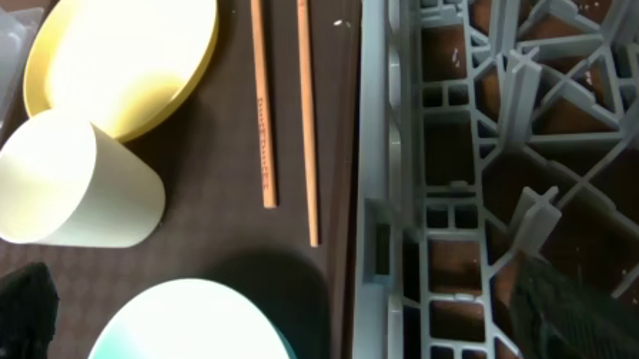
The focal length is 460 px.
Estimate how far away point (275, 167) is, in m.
0.29
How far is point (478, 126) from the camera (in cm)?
24.6
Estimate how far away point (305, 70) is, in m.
0.31
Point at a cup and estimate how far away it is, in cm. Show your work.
Pixel: (83, 212)
Edge pixels: (73, 246), (79, 119)
Size in the image = sqrt((79 - 73)**2 + (246 - 119)**2) = 127 px
Actual size ~ 7.0 cm
Depth = focal length * actual size / size in the image = 460 * 7.0 / 127 = 25.4 cm
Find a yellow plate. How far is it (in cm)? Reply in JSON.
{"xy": [124, 43], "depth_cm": 38.9}
